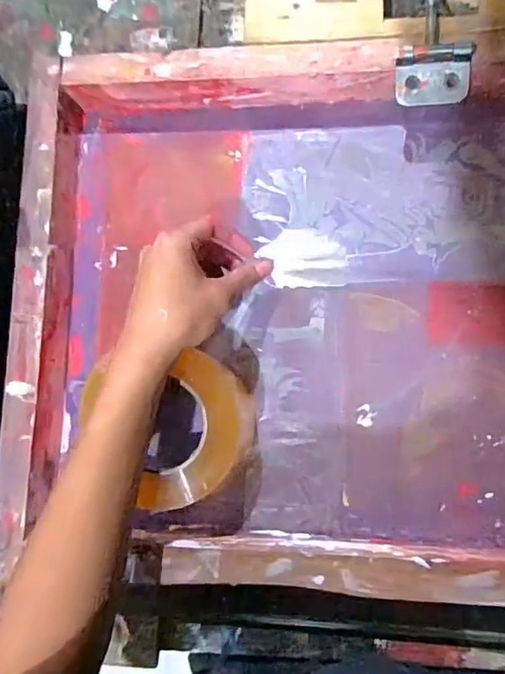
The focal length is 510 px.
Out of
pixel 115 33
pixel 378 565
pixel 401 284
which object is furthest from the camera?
pixel 115 33

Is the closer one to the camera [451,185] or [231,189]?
[451,185]

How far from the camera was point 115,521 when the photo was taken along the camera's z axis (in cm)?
35.7

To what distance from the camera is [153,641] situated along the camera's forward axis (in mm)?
448

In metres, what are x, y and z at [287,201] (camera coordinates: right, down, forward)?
(0.035, -0.122, 0.473)

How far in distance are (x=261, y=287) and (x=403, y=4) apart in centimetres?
30.4

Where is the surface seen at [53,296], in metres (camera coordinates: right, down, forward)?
(-0.171, -0.033, 0.481)

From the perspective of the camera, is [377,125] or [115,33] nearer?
[377,125]

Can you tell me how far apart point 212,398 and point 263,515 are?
0.115 m

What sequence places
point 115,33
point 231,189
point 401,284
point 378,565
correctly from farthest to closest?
point 115,33 → point 231,189 → point 401,284 → point 378,565

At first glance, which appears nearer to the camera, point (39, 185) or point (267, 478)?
point (267, 478)

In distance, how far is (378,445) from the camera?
42.6 centimetres

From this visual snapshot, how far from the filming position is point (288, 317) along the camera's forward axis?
1.503 ft

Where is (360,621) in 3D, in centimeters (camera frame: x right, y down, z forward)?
(9.4, 24.4, 42.0)

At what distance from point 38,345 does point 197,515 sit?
198mm

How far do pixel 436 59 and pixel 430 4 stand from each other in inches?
2.03

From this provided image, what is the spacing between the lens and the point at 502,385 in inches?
15.95

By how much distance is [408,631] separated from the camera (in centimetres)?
40.7

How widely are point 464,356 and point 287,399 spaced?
0.512ft

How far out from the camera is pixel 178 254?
395 millimetres

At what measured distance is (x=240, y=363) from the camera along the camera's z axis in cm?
46.1

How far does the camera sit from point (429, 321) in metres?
0.426

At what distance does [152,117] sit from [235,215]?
127mm
